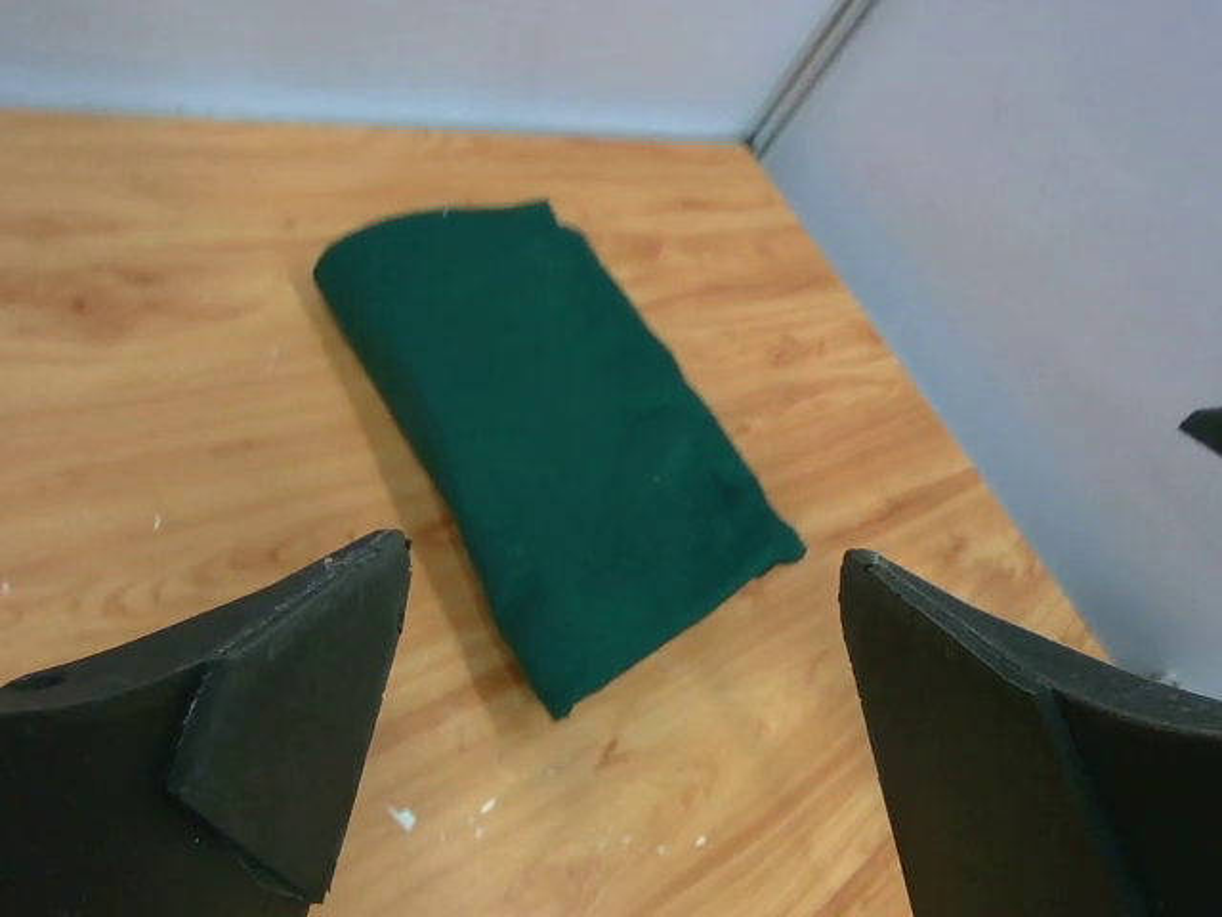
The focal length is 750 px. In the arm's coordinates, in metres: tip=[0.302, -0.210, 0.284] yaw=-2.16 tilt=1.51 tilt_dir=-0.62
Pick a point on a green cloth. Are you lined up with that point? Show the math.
Green cloth: at (613, 516)
Where the gripper would land if lowered vertically: (370, 809)
Gap right in the image ≈ 0.095 m
Gap up in the image ≈ 0.157 m
Image right, in the arm's axes = (cos(yaw), sin(yaw)) = (cos(-2.16), sin(-2.16)) = (-0.556, -0.831)
Image up, in the arm's axes = (-sin(yaw), cos(yaw)) = (0.831, -0.556)
Move = gap right · image right + gap up · image up = 0.095 · (-0.556, -0.831) + 0.157 · (0.831, -0.556) = (0.078, -0.166) m
Target = tip + move = (0.302, -0.210) + (0.078, -0.166) = (0.380, -0.376) m
Distance to move = √(0.078² + (-0.166)²) = 0.183 m
Lined up (within 0.02 m)? 0.183 ≥ 0.02, so no
